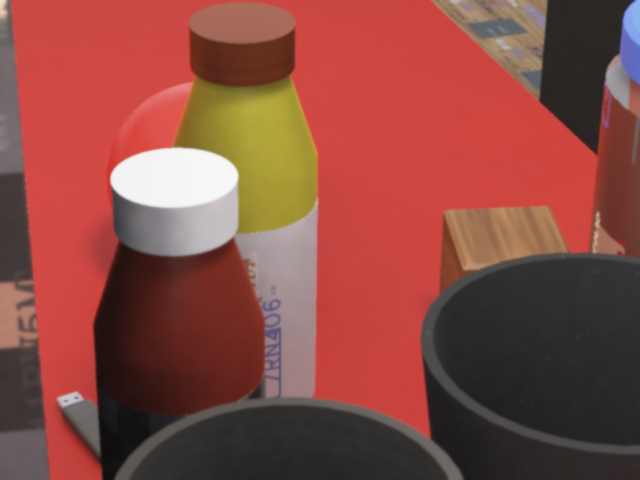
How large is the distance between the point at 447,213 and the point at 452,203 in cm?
9.6

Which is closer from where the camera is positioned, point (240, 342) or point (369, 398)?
point (240, 342)

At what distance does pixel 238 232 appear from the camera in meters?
0.491

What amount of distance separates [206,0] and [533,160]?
22.6 centimetres

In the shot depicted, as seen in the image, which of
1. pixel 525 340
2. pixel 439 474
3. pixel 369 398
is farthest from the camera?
pixel 369 398

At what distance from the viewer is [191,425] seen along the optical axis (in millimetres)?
374

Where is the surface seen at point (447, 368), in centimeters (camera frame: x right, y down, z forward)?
(3.2, 3.2, 43.0)

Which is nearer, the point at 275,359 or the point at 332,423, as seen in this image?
the point at 332,423

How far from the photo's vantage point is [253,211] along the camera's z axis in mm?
488

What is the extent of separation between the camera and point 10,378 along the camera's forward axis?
0.300m

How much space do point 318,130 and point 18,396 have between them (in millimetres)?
445

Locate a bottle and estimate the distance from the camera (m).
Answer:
[173, 302], 0.408 m

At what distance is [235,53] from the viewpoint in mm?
471

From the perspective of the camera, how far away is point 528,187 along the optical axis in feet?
2.277

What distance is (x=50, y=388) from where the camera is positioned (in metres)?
0.566

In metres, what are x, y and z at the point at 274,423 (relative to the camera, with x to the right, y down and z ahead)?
(-0.010, 0.041, 0.383)

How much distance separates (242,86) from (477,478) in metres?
0.139

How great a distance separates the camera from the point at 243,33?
1.560 feet
